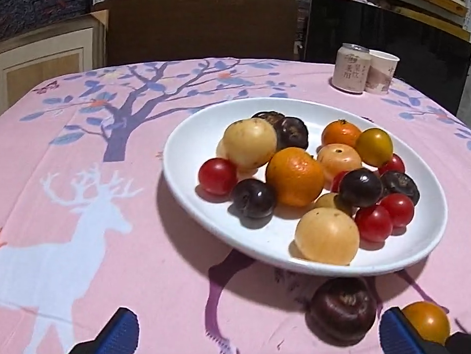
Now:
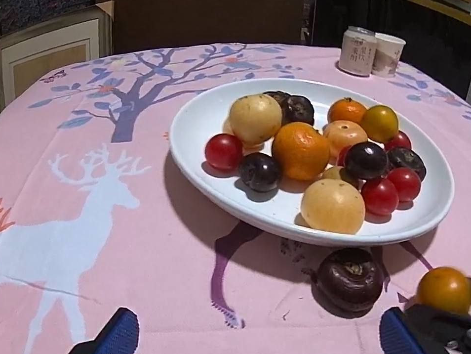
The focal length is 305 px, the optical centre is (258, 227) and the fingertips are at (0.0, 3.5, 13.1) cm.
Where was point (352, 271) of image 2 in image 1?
[346, 301]
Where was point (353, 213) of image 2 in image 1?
[347, 244]
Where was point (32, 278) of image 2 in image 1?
[25, 303]
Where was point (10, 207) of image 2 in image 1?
[1, 227]
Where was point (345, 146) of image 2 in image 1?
[339, 172]
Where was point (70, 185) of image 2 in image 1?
[62, 206]
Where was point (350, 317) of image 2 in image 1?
[344, 346]
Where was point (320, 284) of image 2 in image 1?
[314, 314]
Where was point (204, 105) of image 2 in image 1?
[198, 125]
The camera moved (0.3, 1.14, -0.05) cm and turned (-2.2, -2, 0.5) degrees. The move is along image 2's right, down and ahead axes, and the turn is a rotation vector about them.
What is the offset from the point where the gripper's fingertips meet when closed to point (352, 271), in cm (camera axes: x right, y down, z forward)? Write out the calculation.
Same point in image 1: (346, 301)
Lens distortion: too large to triangulate
Depth ≈ 17.6 cm
Right of the camera ≈ 5.7 cm
Down from the camera ≈ 2.6 cm
From the fingertips = (right, down, depth) - fingertips = (5.7, 2.6, 17.6) - (0.0, 3.5, 13.1) = (5.7, -0.9, 4.5) cm
Is that point where the fingertips would close? no
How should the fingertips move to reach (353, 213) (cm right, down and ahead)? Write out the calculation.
Same point in image 1: (347, 244)
Lens distortion: small
With the camera's turn undone = (347, 244) rotated by (2.2, 2, -0.5) degrees = (359, 232)
Disparity in y = 232 - 213 = 19 px
Pixels from centre = 232 - 227 = 5 px
Depth = (focal length · move down - pixels from centre · move ahead) / disparity = (305 · 1.14 - 5 · (-0.05)) / 19 = (347.7 - (-0.25)) / 19 = 347.95 / 19 = 18.3 cm
Right of the camera ≈ 5.9 cm
Down from the camera ≈ -0.9 cm
From the fingertips = (right, down, depth) - fingertips = (5.9, -0.9, 18.3) - (0.0, 3.5, 13.1) = (5.9, -4.4, 5.2) cm
Is that point where the fingertips would close? no
